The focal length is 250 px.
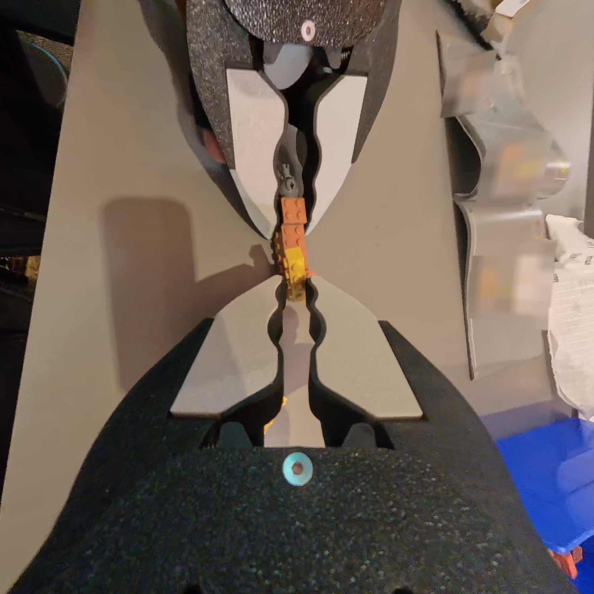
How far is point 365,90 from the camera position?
0.127 m

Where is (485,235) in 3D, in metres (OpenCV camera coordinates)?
(0.195, -0.063, 0.257)

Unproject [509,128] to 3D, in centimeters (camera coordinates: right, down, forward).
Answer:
(21.2, -16.9, 25.0)

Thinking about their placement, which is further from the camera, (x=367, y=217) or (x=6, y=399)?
(x=367, y=217)

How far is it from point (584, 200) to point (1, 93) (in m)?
0.628

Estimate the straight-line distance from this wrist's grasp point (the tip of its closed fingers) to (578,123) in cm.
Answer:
48.6

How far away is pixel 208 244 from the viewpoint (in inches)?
6.80

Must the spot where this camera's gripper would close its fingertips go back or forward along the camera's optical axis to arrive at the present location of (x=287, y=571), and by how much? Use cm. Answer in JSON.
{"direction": "back", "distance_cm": 10.6}

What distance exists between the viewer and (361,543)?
0.134 feet

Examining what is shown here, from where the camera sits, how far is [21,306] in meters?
0.154

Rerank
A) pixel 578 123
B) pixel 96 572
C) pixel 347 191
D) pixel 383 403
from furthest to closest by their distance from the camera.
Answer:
pixel 578 123, pixel 347 191, pixel 383 403, pixel 96 572

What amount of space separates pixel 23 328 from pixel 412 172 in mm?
321

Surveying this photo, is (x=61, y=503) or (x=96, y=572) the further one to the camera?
(x=61, y=503)

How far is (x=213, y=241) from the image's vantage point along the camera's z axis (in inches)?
6.85

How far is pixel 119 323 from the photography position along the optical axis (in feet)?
0.507

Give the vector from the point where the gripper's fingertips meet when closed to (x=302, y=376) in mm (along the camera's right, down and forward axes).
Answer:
(4, 73, 54)

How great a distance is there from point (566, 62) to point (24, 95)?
602 millimetres

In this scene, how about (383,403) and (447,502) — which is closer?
(447,502)

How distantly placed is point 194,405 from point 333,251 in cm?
16.7

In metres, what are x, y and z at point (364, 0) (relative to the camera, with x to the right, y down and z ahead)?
(0.027, -0.121, 0.101)

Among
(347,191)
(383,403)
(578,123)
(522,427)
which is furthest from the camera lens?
(578,123)

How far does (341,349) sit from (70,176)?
0.182 meters

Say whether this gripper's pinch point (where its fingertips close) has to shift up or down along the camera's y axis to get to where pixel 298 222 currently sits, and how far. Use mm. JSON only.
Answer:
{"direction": "up", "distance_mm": 39}

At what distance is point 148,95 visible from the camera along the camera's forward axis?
159mm

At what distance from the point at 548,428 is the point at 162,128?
0.497 metres

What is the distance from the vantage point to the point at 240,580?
37 mm

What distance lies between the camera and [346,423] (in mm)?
69
